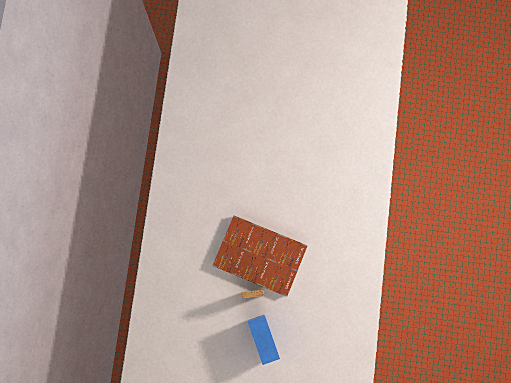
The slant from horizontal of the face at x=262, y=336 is 0°.
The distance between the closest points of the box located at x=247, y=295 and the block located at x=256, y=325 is 0.043 metres.
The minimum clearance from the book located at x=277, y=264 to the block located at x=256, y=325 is 0.059 metres.
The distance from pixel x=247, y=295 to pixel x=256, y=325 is 0.070 metres.
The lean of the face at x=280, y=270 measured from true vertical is 90°.
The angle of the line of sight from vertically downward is 13°.
